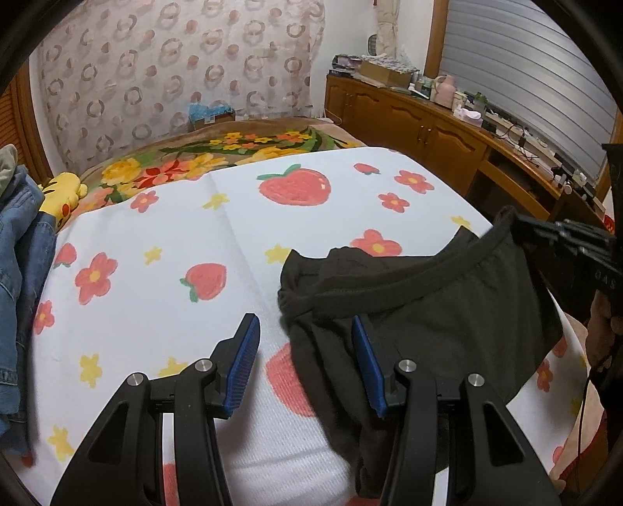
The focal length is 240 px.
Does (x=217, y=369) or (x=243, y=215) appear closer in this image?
(x=217, y=369)

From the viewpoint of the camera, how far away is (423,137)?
1.10 meters

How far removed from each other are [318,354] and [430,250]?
0.14 meters

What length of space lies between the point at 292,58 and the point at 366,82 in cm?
58.5

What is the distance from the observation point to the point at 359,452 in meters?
0.09

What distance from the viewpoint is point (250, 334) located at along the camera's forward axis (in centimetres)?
10.5

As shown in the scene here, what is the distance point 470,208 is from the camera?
25.1 cm

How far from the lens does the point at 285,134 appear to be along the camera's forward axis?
1005mm

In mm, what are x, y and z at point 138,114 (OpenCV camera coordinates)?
(-1185, -1055, 1149)

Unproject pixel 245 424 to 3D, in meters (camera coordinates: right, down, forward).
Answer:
(-0.032, 0.084, 0.104)

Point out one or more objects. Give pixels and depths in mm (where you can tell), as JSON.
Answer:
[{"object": "wooden cabinet", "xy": [428, 125], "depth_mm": 1032}, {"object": "yellow plush toy", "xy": [64, 195]}, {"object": "white strawberry-print sheet", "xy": [175, 234], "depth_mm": 188}]

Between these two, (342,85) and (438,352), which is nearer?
(438,352)

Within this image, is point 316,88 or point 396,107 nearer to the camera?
point 396,107

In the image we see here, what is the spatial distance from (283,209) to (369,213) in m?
0.08

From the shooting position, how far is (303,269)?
16.6 cm

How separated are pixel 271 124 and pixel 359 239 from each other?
115.4cm

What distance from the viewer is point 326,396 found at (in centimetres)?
11.2

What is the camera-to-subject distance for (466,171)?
95.6 centimetres
